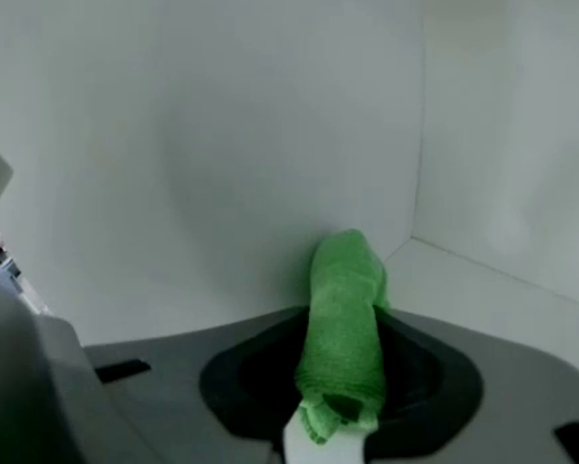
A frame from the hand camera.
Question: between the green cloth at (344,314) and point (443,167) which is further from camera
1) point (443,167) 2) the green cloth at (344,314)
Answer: 1

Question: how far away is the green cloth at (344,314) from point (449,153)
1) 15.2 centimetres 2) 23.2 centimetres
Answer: 1

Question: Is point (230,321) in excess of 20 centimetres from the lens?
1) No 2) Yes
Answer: 1

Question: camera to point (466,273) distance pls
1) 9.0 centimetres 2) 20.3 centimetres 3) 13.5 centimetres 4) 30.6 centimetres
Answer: 3

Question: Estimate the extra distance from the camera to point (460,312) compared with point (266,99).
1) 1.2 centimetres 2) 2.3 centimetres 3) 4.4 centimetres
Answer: 3

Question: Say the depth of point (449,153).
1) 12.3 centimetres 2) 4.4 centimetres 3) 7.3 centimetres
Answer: 1

